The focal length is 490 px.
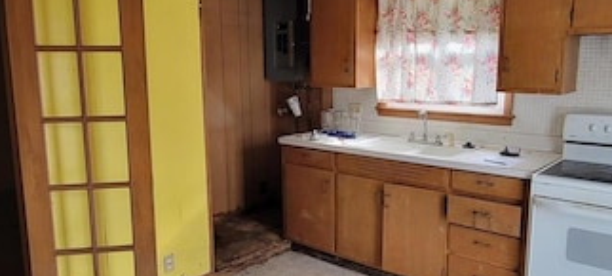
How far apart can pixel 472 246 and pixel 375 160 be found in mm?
760

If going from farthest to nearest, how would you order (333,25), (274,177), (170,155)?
(274,177) → (333,25) → (170,155)

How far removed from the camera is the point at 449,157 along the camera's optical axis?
289 cm

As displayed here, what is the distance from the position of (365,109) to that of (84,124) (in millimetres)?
2093

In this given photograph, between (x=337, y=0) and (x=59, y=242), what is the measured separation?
2328 millimetres

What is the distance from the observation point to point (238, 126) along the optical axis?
14.3ft

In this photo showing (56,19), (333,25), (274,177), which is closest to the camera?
(56,19)

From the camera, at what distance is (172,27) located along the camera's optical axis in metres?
2.81

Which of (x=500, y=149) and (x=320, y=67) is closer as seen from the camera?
(x=500, y=149)

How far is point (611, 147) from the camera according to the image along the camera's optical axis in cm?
268

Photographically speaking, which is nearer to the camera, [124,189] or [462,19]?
[124,189]

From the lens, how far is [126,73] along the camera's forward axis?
235 centimetres

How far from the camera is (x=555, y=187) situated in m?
2.40

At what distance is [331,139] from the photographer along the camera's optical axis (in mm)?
3532

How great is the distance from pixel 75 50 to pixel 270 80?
232 centimetres

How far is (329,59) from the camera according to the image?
3610 mm

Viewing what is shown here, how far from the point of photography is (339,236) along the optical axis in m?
3.42

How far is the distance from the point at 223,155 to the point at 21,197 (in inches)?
83.0

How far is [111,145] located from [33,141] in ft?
1.18

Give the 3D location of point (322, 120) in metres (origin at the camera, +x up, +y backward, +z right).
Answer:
(0.14, -4.00, 0.13)

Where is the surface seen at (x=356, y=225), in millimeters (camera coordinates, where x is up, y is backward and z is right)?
(-583, -3314, 332)

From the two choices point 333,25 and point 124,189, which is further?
point 333,25

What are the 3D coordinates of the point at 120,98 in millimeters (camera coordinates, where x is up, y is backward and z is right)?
(204, -2484, -945)
